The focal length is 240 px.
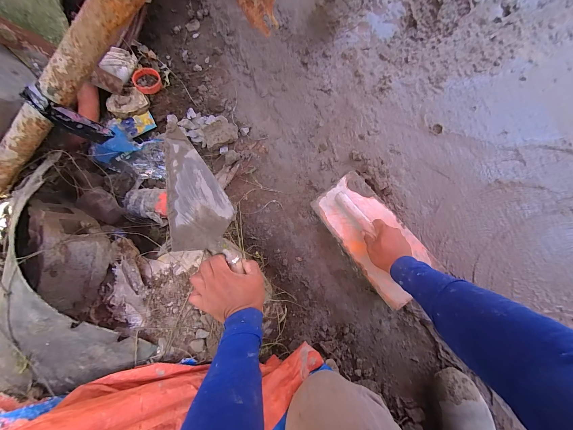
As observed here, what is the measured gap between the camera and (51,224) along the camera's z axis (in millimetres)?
445

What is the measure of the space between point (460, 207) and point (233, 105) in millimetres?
700

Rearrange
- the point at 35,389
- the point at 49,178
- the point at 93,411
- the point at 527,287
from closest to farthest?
the point at 93,411 < the point at 35,389 < the point at 527,287 < the point at 49,178

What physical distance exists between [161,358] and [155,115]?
653mm

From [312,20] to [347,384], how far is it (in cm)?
94.4

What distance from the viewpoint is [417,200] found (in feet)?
2.131

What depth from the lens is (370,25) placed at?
2.457ft

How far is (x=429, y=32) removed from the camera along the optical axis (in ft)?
2.489

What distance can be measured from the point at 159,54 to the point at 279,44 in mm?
382

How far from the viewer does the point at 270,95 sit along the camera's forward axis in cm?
73.5

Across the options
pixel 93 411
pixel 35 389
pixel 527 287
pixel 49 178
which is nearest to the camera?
pixel 93 411

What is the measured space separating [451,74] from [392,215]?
43.3 cm

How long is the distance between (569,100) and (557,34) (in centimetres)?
20.0

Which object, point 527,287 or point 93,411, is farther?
point 527,287

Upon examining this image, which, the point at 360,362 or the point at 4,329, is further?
the point at 360,362

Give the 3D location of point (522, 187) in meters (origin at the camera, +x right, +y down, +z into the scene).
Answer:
(0.607, -0.070, 0.627)

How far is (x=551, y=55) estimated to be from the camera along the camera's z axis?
656mm

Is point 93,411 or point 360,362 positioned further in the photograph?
point 360,362

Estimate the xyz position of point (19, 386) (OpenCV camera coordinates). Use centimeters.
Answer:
(-42.7, 27.3, 38.9)

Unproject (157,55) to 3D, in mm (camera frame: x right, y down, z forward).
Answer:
(-405, -501, 767)

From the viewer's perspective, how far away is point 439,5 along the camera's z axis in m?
0.759

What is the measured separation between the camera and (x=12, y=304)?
0.355 m

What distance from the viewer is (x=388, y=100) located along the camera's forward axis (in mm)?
671
